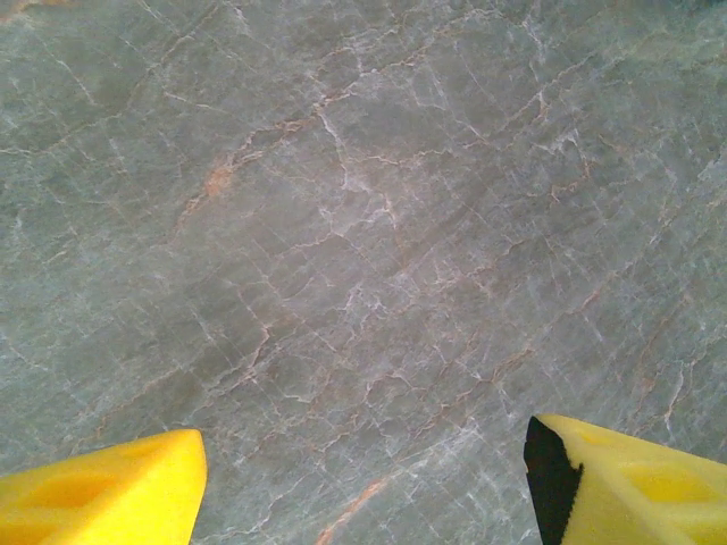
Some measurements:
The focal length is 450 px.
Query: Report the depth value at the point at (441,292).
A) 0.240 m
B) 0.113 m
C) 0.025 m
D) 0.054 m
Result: A
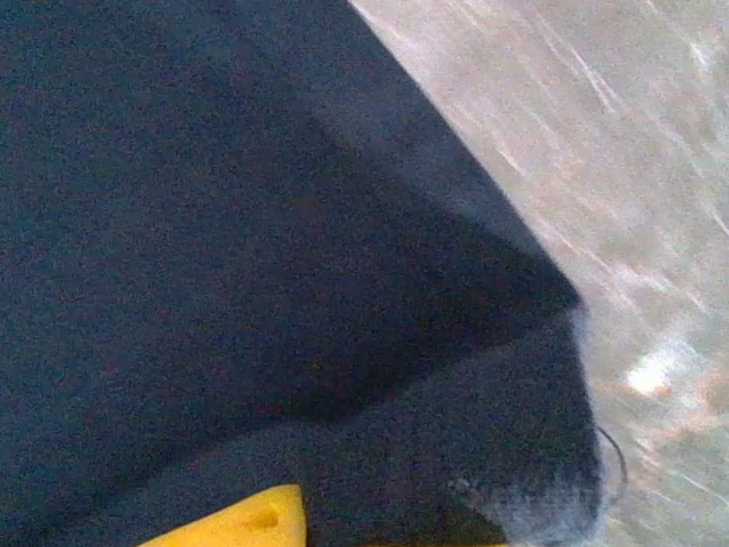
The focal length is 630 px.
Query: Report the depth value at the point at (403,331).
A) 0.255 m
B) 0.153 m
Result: B
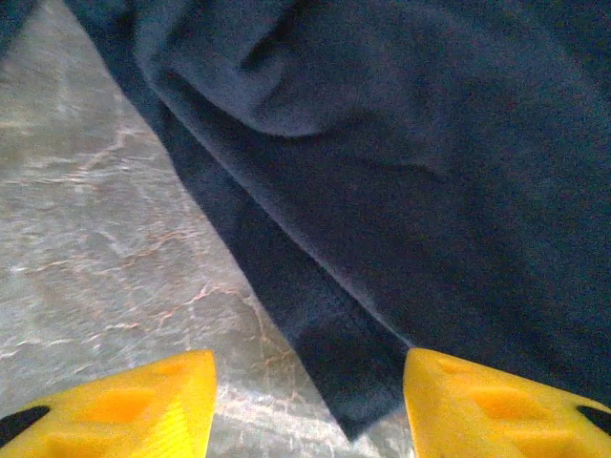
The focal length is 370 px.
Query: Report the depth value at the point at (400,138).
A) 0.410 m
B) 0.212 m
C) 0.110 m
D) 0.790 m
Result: C
